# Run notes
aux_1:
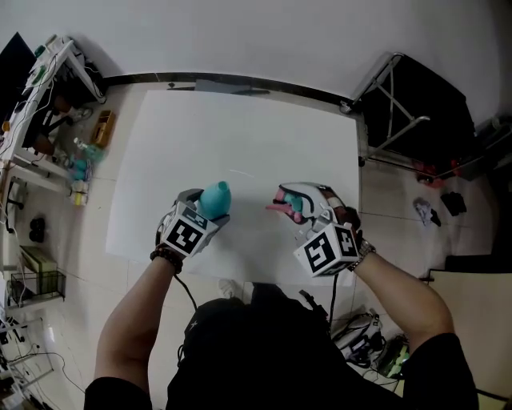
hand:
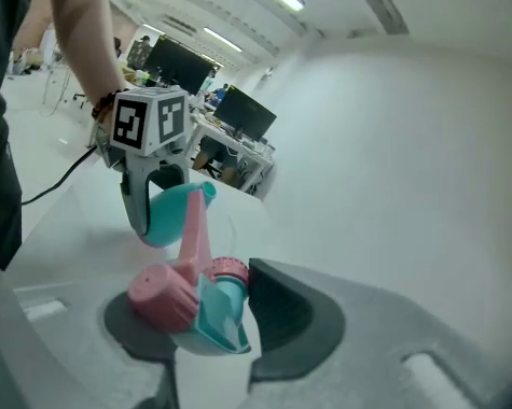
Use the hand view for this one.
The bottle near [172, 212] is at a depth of 20.3 cm.
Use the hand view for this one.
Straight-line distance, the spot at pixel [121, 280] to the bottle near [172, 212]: 13.9 cm.
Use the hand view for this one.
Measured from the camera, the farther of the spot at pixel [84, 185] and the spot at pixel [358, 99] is the spot at pixel [358, 99].
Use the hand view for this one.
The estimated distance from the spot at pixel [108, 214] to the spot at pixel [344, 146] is 152.2 cm.
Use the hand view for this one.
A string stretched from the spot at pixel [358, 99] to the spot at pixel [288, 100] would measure 116.5 cm.
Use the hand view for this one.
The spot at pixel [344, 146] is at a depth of 125.1 cm.
